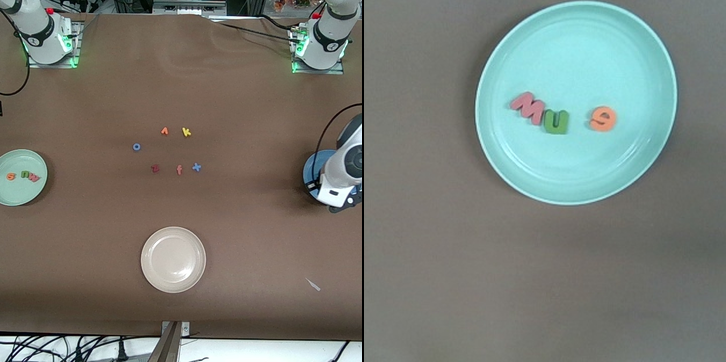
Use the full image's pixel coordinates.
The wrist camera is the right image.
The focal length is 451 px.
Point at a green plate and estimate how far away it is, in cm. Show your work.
Location: (580, 38)
Edges: (575, 1), (575, 204)
Apparent size = 204 - 1 = 203 px
Physical size ≈ 19.8 cm
Depth = focal length × physical size / apparent size = 451 × 19.8 / 203 = 44.0 cm
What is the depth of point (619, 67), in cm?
44.1
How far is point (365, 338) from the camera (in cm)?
61.5
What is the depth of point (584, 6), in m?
0.40
